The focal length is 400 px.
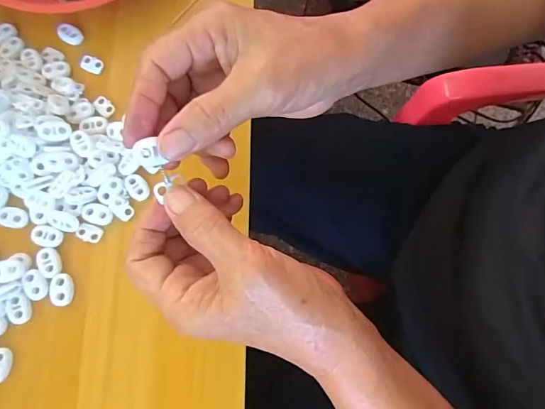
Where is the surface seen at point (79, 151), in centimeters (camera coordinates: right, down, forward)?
(-14.8, -4.1, 31.5)

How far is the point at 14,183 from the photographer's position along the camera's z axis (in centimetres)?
30.5

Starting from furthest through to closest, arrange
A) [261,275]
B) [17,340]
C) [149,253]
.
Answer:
1. [17,340]
2. [149,253]
3. [261,275]

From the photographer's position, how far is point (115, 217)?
0.311 m

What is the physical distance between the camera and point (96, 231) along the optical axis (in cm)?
30.7

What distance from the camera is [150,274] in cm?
21.6

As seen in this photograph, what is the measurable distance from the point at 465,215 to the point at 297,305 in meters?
0.223

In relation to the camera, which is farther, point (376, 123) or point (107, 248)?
point (376, 123)

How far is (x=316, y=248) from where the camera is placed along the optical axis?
0.436 meters

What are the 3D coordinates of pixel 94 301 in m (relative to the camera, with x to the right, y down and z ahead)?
(-0.131, 0.071, 0.301)

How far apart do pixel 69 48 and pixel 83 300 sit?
211mm

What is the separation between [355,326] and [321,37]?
0.155m

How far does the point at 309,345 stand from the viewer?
20.5cm

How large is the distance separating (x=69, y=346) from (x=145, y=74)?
0.203 metres

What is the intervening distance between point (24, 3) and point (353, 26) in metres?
0.280

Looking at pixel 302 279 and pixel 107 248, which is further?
pixel 107 248

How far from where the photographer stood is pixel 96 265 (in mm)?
305

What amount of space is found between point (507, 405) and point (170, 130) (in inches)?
10.85

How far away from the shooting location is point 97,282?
0.997 feet

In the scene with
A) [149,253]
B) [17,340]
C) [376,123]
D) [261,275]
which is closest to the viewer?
[261,275]

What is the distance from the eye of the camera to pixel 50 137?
1.024ft

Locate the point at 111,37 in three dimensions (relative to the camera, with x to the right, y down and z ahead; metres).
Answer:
(-0.140, -0.145, 0.356)

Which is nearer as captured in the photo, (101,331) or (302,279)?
(302,279)
